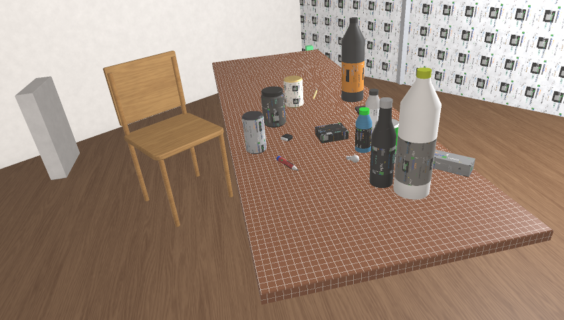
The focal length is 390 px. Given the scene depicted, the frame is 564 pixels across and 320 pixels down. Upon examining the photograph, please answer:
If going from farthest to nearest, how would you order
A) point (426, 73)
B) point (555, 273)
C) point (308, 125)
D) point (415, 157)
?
point (555, 273) → point (308, 125) → point (415, 157) → point (426, 73)

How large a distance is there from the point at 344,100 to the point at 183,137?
0.99 meters

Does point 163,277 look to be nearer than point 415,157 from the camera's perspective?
No

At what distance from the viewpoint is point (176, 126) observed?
227.2 centimetres

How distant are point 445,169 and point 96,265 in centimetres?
173.2

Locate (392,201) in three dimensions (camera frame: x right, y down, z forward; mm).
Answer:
(272, 101, 949)

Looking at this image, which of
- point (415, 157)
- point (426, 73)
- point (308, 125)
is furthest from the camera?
point (308, 125)

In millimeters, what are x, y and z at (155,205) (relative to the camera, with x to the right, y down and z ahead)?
(-781, 278, 2389)

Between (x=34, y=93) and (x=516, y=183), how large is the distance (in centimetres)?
306.1

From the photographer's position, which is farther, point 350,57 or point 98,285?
point 98,285

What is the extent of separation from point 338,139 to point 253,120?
0.29 meters

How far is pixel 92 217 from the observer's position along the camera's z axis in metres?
2.32

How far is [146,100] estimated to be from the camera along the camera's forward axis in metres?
2.23

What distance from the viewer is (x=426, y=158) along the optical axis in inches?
35.13

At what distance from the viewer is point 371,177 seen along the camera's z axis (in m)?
1.01

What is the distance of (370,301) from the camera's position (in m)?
1.65

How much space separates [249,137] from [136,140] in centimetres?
119.5

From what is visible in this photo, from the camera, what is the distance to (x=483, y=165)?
2.52 m

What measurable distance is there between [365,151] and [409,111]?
0.33m

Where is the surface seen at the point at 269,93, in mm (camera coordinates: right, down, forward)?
(-42, -228, 1317)

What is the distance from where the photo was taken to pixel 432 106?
83.4 centimetres

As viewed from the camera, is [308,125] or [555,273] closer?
[308,125]

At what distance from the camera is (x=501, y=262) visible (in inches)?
70.12
